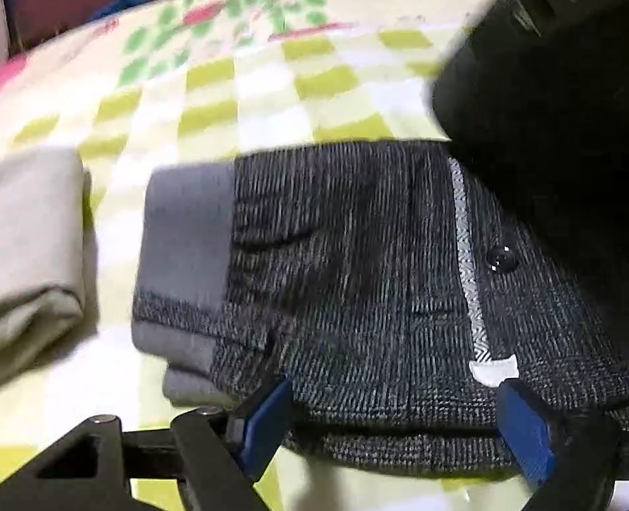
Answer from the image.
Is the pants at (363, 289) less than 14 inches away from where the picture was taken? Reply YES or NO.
YES
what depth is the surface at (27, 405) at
7.8 inches
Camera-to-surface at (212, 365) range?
6.8 inches
